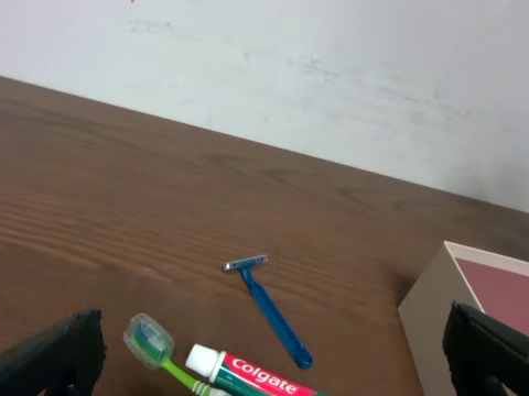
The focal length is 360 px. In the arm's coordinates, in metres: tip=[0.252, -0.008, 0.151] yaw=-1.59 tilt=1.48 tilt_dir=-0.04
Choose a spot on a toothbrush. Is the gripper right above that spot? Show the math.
Toothbrush: pixel (148, 340)
Spot straight below the gripper: below the image
Error right in the image ≈ -0.040 m
Error up in the image ≈ 0.094 m
Image right, in the arm's axes = (cos(yaw), sin(yaw)) = (cos(-1.59), sin(-1.59)) = (-0.019, -1.000)
Image up, in the arm's axes = (-sin(yaw), cos(yaw)) = (1.000, -0.019)
Move = error right × image right + error up × image up = -0.040 × (-0.019, -1.000) + 0.094 × (1.000, -0.019) = (0.095, 0.038) m
Target = tip + move = (0.252, -0.008) + (0.095, 0.038) = (0.347, 0.030) m
Length of the move = √(0.095² + 0.038²) = 0.102 m
Lined up (within 0.02 m)? 0.102 ≥ 0.02, so no
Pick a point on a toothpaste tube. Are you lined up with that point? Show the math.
Toothpaste tube: pixel (231, 373)
Spot straight below the gripper: below the image
Error right in the image ≈ 0.020 m
Error up in the image ≈ 0.080 m
Image right, in the arm's axes = (cos(yaw), sin(yaw)) = (cos(-1.59), sin(-1.59)) = (-0.019, -1.000)
Image up, in the arm's axes = (-sin(yaw), cos(yaw)) = (1.000, -0.019)
Move = error right × image right + error up × image up = 0.020 × (-0.019, -1.000) + 0.080 × (1.000, -0.019) = (0.080, -0.022) m
Target = tip + move = (0.252, -0.008) + (0.080, -0.022) = (0.332, -0.030) m
Length of the move = √(0.080² + (-0.022)²) = 0.083 m
Lined up (within 0.02 m)? 0.083 ≥ 0.02, so no
